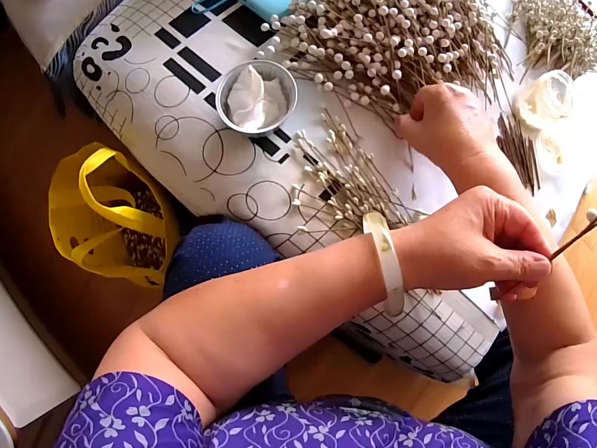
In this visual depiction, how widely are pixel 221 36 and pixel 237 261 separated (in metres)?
0.28

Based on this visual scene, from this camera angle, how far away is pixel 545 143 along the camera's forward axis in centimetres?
39.6

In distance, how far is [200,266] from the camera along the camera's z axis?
0.960ft

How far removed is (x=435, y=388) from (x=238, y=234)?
2.222 feet

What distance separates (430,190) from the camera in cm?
37.7

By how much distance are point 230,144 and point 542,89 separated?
383mm

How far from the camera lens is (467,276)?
0.21 metres

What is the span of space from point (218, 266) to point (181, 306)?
0.180ft

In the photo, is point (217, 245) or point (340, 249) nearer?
point (340, 249)

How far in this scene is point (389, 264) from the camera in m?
0.23

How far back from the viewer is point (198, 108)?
370mm

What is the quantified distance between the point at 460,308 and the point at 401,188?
15.4cm

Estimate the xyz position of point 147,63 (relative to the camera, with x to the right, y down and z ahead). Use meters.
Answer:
(-0.193, -0.188, 0.374)

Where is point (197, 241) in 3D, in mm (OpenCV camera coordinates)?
(-90, 15, 307)

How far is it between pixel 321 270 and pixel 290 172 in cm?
15.9

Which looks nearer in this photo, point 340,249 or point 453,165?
point 340,249

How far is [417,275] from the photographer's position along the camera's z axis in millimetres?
222

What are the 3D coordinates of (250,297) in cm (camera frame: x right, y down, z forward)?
(-3.4, 5.0, 24.1)

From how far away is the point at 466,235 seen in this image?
0.21 metres

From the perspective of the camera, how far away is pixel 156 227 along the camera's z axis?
444 millimetres
